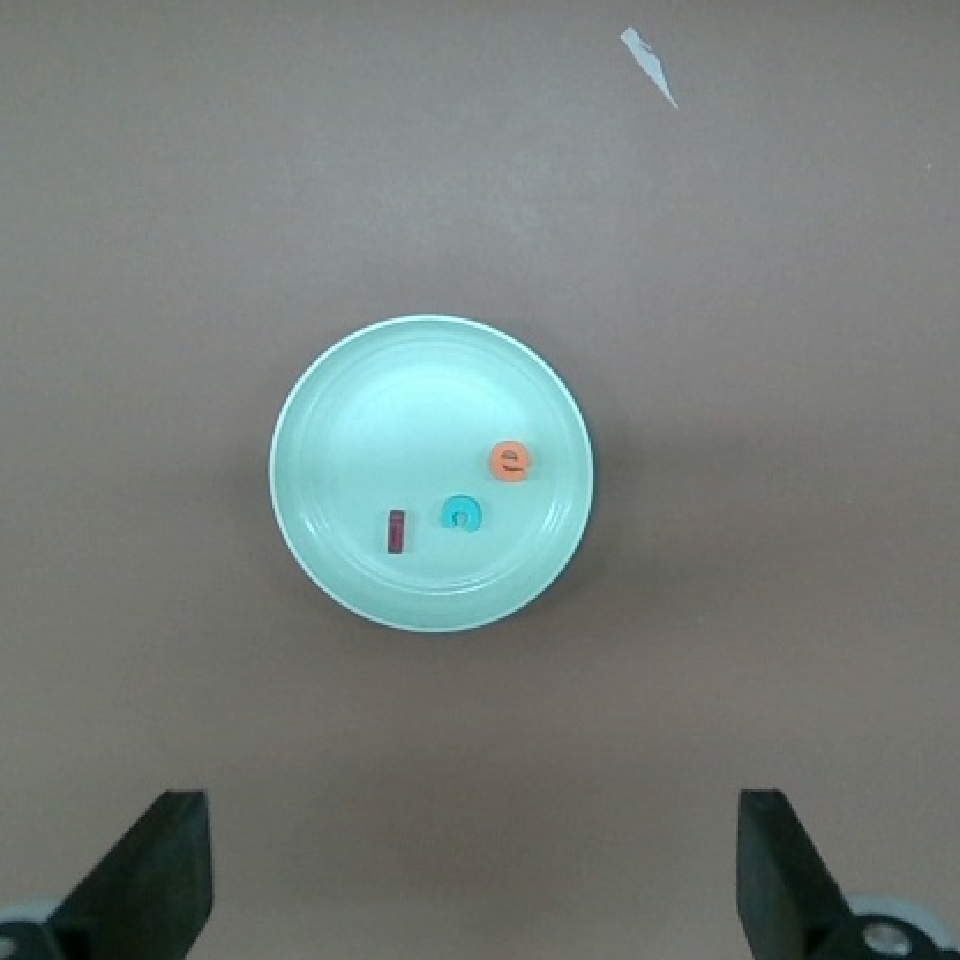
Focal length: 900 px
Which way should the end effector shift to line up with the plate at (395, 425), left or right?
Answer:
left
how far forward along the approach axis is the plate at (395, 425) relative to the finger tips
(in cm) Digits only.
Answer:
40.5
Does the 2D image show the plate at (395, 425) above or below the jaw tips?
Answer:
above
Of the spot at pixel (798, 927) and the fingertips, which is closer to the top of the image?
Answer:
the fingertips
